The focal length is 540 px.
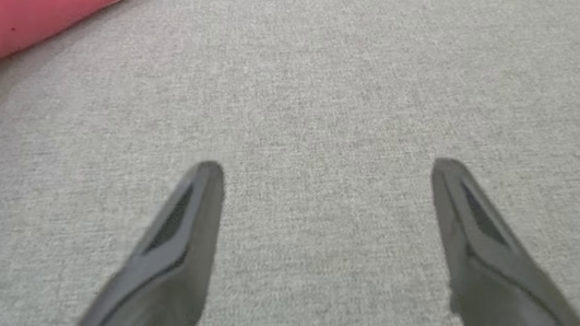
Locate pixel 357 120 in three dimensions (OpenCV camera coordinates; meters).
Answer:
(0.028, -0.017, 0.216)

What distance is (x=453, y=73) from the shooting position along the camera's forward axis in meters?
0.24

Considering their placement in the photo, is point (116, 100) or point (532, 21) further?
point (532, 21)

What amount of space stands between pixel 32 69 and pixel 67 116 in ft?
0.15

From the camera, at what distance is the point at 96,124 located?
219mm

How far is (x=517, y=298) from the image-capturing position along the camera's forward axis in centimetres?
7.3

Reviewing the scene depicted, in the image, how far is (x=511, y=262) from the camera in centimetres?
7.8

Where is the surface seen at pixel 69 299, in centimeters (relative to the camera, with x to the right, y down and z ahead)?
(-6.4, 4.0, 16.3)

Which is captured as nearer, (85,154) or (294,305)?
(294,305)

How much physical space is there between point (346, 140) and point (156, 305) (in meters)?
0.14

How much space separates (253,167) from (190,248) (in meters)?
0.11

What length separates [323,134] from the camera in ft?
0.69

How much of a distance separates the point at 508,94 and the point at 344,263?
0.12 meters

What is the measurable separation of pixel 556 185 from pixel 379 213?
0.219 feet

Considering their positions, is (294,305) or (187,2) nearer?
(294,305)

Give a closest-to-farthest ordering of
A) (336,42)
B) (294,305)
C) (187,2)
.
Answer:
(294,305) → (336,42) → (187,2)

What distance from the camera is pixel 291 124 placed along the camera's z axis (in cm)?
21.5

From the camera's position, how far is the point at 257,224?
179 millimetres

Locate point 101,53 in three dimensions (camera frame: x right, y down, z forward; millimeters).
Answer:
(-91, -53, 262)

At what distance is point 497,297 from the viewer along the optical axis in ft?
0.25

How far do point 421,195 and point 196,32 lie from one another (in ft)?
0.50

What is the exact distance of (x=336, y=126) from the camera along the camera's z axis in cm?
21.3

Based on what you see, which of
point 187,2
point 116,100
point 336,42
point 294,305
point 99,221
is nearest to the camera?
point 294,305
